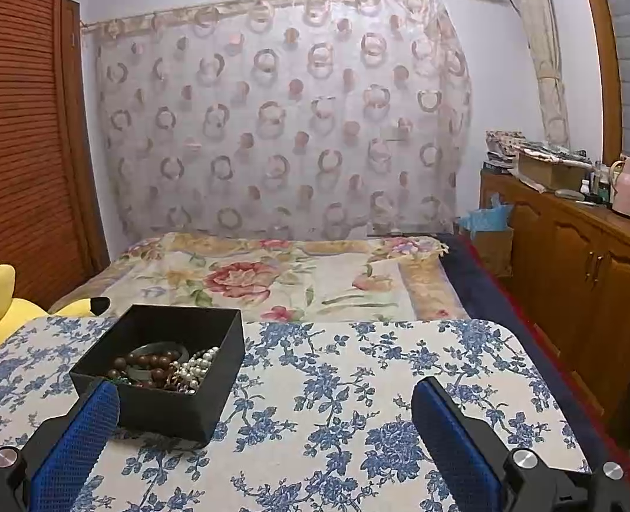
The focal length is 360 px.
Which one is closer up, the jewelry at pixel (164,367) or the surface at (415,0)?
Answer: The jewelry at pixel (164,367)
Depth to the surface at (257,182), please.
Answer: 2.15 m
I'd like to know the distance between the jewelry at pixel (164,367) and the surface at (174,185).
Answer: 2.05 m
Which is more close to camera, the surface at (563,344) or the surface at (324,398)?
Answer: The surface at (324,398)
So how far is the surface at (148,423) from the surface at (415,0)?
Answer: 2.38 m
